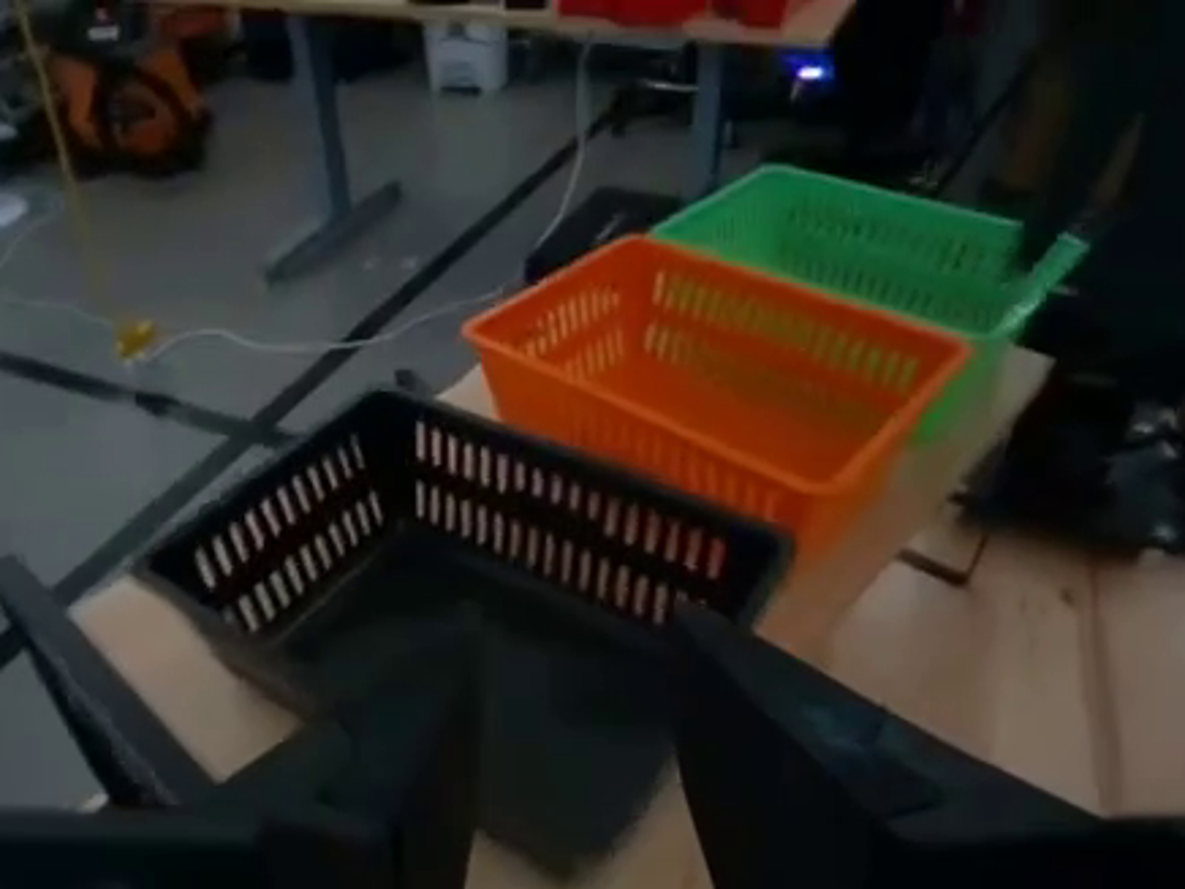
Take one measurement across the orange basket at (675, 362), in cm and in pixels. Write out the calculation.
Physical size ≈ 15.1 cm
Opposite edges: (527, 291), (896, 450)
Size in the image = √((896 − 527)² + (450 − 291)²) = 402 px
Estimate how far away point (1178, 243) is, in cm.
40.5
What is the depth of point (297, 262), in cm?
271.9
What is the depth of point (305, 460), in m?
0.28
